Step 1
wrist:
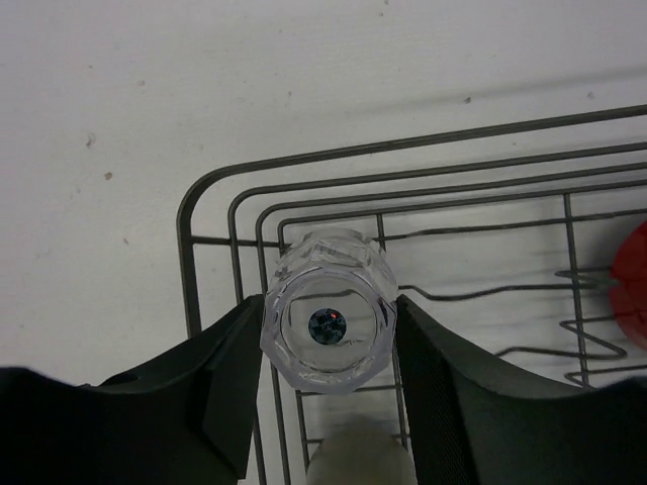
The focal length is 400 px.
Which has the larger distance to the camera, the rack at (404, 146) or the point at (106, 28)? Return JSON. {"result": "point at (106, 28)"}
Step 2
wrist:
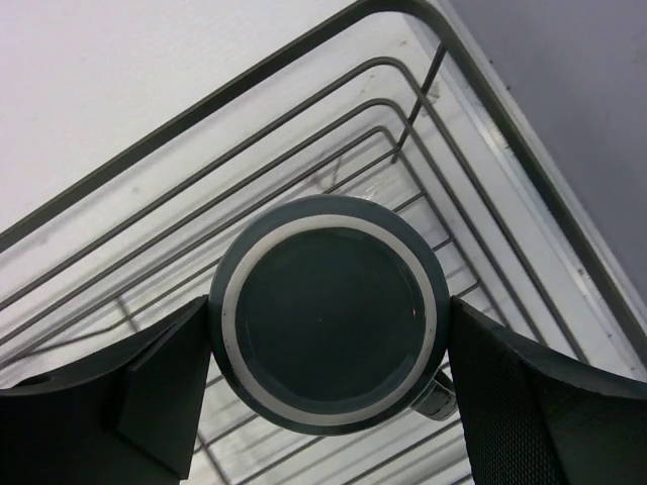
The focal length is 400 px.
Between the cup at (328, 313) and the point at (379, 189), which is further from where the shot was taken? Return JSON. {"result": "point at (379, 189)"}
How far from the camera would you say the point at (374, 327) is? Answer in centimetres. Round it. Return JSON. {"result_cm": 13}
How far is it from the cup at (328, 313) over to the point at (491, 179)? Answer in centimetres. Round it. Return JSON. {"result_cm": 17}
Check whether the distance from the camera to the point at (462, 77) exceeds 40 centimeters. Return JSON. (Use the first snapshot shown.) {"result": false}
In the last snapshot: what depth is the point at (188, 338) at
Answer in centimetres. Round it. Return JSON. {"result_cm": 12}
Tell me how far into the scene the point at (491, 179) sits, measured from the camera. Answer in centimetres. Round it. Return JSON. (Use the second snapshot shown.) {"result_cm": 25}
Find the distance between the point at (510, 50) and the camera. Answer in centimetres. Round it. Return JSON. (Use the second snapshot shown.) {"result_cm": 25}
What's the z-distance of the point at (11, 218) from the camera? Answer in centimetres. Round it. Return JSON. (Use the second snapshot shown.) {"result_cm": 27}
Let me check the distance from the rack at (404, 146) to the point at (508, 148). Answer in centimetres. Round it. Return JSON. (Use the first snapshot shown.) {"result_cm": 14}
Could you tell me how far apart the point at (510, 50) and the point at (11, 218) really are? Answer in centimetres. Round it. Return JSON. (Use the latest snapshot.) {"result_cm": 35}
